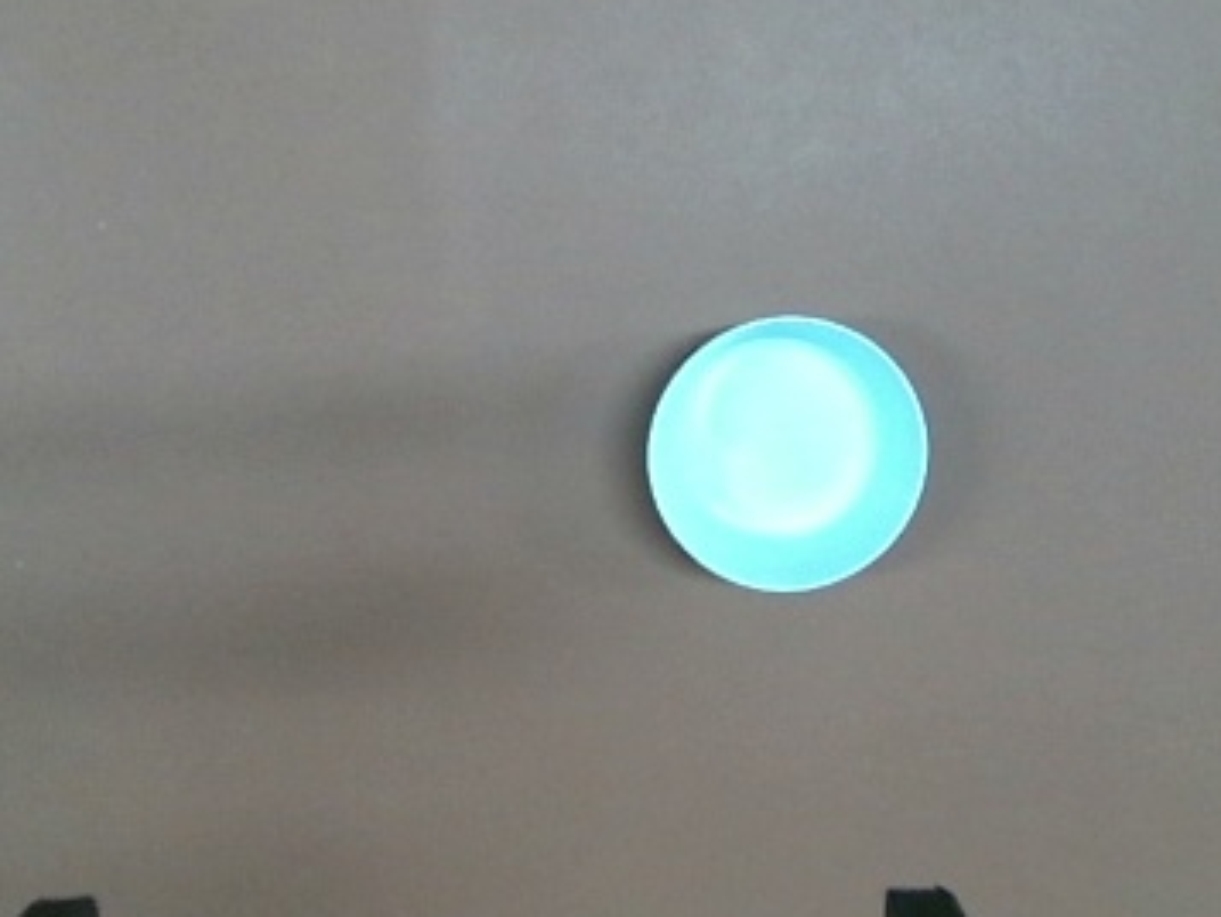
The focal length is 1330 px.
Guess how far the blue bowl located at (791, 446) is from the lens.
0.605 meters
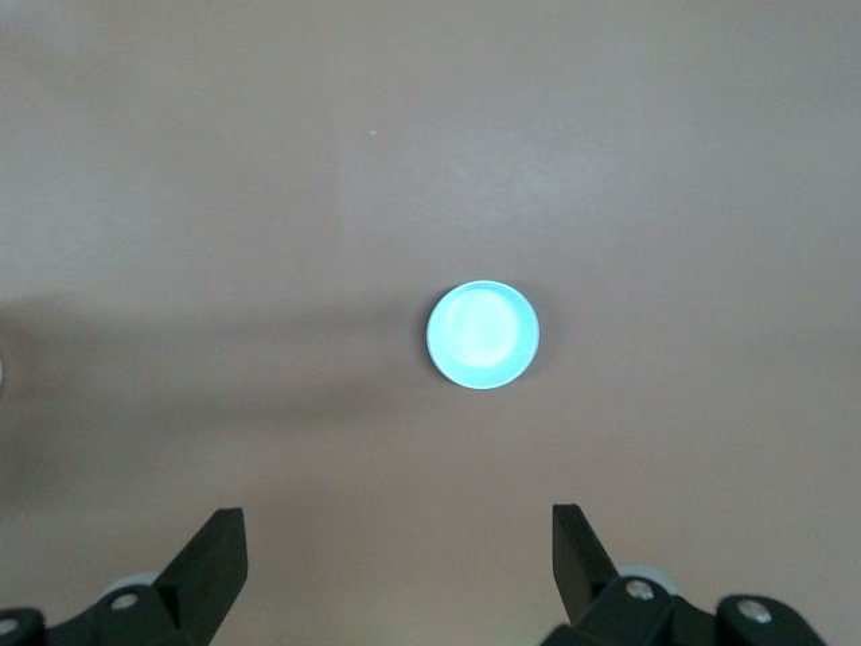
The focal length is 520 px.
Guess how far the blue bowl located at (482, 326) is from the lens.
0.603 meters
